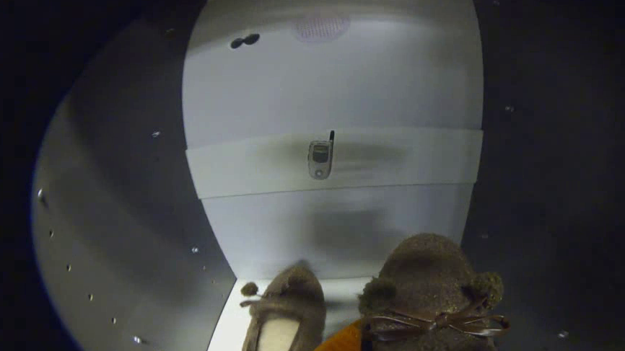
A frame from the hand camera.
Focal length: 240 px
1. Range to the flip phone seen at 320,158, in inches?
9.7 inches.
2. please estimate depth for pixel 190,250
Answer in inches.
It's 9.7 inches away.
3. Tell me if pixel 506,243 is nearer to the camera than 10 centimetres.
No.
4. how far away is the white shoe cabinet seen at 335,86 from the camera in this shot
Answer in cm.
Roughly 22.0 centimetres from the viewpoint.
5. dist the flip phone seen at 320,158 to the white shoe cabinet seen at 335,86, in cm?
It comes to 8.6 centimetres.
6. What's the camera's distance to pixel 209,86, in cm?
Looks like 23.3 centimetres.
